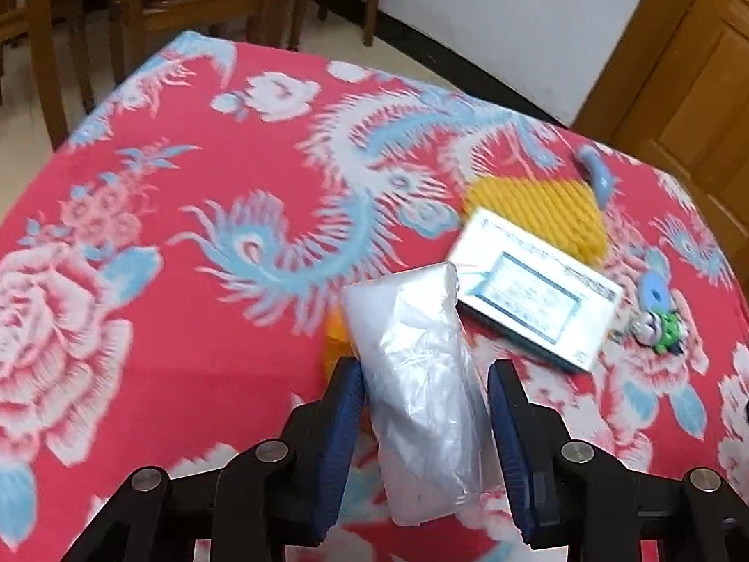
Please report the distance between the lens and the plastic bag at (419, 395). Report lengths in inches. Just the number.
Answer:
4.4
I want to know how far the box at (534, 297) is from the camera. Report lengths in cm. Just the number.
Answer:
20.6
